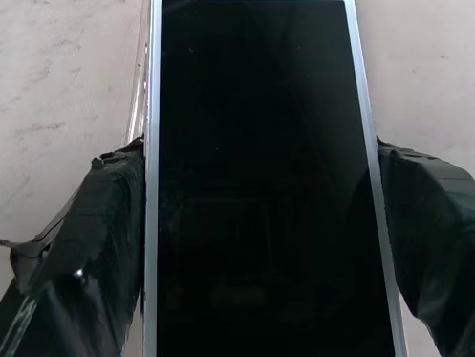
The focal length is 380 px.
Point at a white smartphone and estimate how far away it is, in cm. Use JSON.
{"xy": [306, 218], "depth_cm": 8.5}
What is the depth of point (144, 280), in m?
0.079
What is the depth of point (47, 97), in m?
0.108
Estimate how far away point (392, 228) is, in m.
0.084
